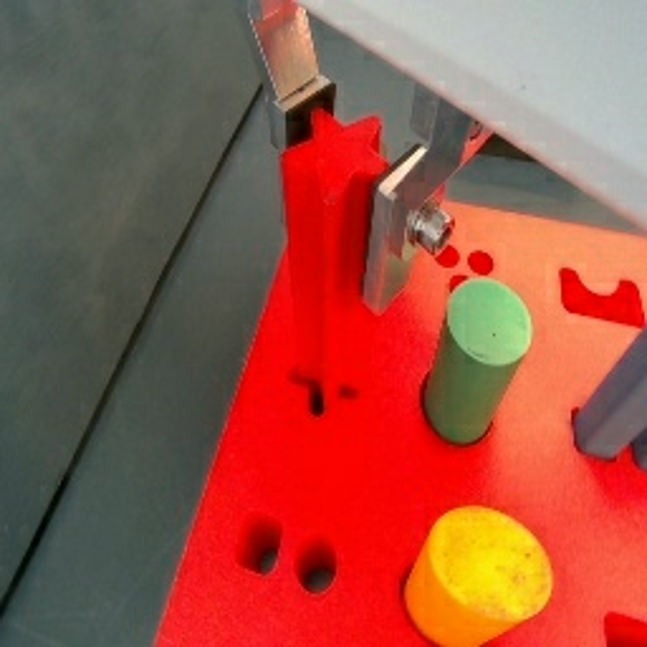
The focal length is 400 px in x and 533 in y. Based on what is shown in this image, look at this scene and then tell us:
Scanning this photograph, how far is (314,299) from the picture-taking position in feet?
0.483

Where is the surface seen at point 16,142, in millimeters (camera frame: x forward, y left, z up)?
(251, 192, 88)

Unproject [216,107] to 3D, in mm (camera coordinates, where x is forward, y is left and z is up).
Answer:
(375, 95, 156)

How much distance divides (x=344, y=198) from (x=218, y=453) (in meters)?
0.118

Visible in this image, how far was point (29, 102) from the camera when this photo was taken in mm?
261

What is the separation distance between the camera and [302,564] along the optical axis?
176 millimetres

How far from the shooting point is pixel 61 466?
23.6 centimetres

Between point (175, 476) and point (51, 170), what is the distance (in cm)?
17.5

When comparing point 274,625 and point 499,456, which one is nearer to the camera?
point 274,625

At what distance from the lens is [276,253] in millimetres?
319

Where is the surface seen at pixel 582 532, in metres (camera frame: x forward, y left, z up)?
(0.166, -0.113, -0.065)

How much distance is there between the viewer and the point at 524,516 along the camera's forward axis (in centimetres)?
17.0

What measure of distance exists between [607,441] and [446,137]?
13.9 cm

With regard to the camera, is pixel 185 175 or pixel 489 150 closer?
pixel 185 175

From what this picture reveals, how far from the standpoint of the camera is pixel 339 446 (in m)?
0.190

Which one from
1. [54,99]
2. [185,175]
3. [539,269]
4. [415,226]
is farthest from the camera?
[185,175]

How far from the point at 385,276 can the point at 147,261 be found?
9.21 inches

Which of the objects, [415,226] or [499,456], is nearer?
[415,226]

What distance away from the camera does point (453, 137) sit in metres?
0.101

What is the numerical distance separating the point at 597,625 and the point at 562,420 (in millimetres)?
65

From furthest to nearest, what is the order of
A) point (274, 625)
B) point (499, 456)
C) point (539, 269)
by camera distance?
point (539, 269), point (499, 456), point (274, 625)

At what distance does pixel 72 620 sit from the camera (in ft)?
0.675

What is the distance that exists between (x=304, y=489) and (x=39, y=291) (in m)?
0.194
